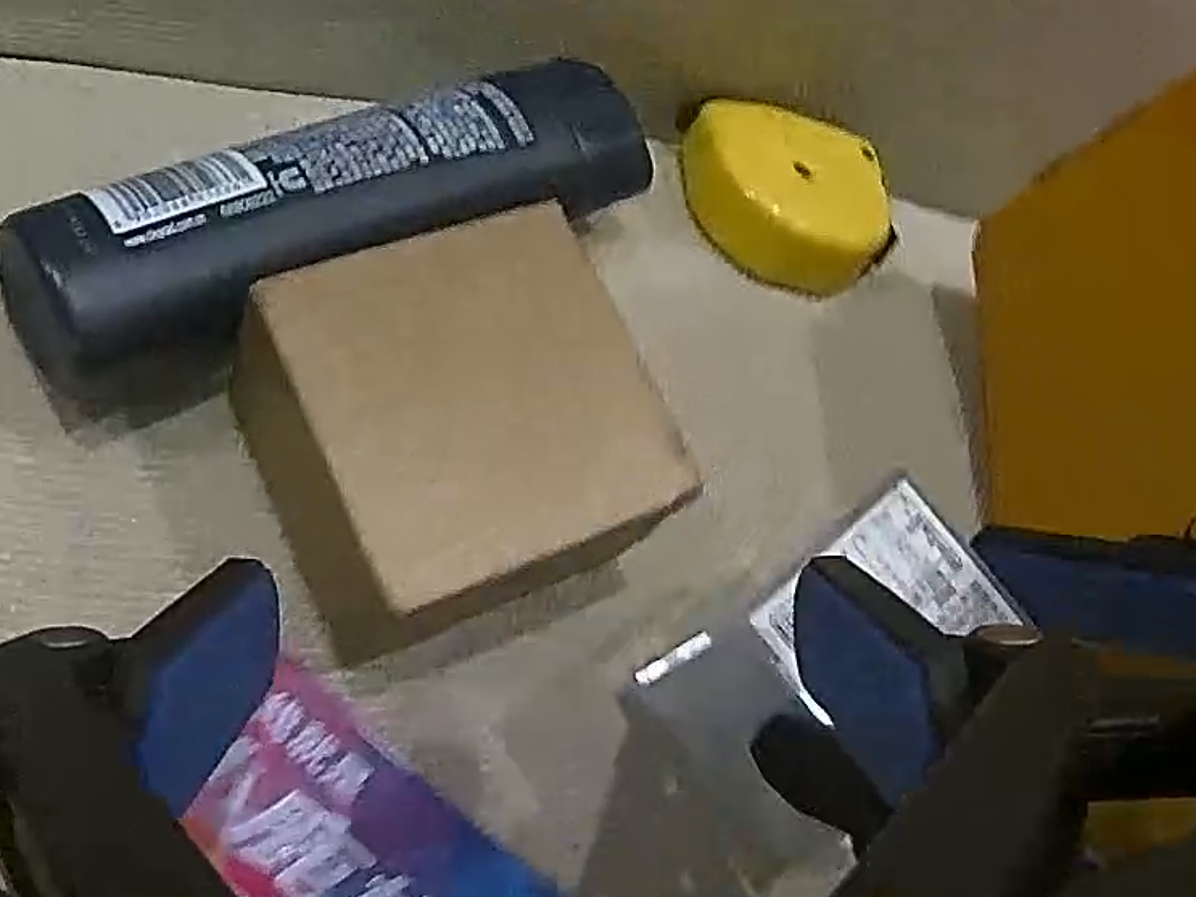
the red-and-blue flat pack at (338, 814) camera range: 17 cm
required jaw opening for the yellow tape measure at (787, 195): 5 cm
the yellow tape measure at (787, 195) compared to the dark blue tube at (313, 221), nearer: the dark blue tube
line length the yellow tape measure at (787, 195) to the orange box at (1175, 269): 9 cm
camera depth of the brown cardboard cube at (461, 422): 18 cm
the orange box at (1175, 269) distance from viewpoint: 22 cm
